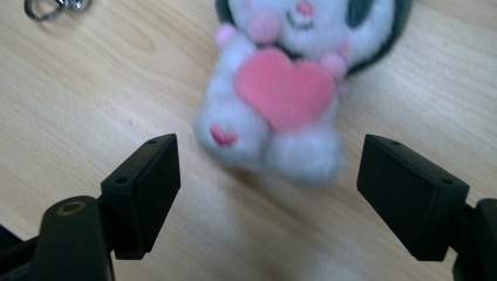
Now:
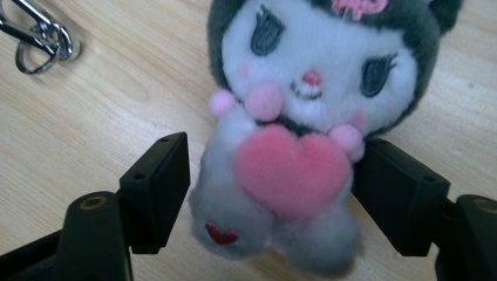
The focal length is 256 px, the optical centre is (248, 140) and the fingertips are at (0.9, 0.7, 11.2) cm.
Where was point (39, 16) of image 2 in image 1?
out of view
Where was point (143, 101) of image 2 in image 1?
[148, 51]
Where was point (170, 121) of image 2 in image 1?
[173, 70]
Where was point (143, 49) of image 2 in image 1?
[149, 3]
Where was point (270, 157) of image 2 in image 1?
[268, 71]
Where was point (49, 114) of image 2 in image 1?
[57, 63]
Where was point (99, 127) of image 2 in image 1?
[105, 75]
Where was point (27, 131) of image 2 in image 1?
[35, 79]
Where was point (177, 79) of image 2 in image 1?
[181, 31]
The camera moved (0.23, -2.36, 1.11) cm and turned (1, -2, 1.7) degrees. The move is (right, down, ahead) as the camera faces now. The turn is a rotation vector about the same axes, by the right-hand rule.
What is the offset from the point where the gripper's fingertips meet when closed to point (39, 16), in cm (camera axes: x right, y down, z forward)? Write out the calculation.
In image 1: out of view, so can't triangulate
Depth: about 11.9 cm
Right of the camera = (x - centre x) * depth / focal length = (39 - 248) * 11.9 / 256 = -9.7 cm
Down from the camera = (y - centre y) * depth / focal length = (16 - 140) * 11.9 / 256 = -5.8 cm
From the fingertips = (right, down, depth) - fingertips = (-9.7, -5.8, 11.9) - (0.9, 0.7, 11.2) = (-10.6, -6.5, 0.7) cm
Between the fingers? no
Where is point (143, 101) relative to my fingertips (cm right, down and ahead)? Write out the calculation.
In image 1: (148, 51)
Lens distortion: small
Without the rotation = (148, 51) rotated by (-1, 2, -1.7) degrees = (156, 60)
Disparity in y = 60 - 101 = -41 px
Pixels from centre = 60 - 140 = -80 px
Depth = (focal length * move down - pixels from centre * move ahead) / disparity = (256 * (-2.36) - (-80) * 1.11) / (-41) = (-604.16 - (-88.8)) / (-41) = -515.36 / (-41) = 12.6 cm
Right of the camera = (x - centre x) * depth / focal length = (143 - 248) * 12.6 / 256 = -5.2 cm
Down from the camera = (y - centre y) * depth / focal length = (101 - 140) * 12.6 / 256 = -1.9 cm
From the fingertips = (right, down, depth) - fingertips = (-5.2, -1.9, 12.6) - (0.9, 0.7, 11.2) = (-6.1, -2.6, 1.4) cm
Between the fingers? no
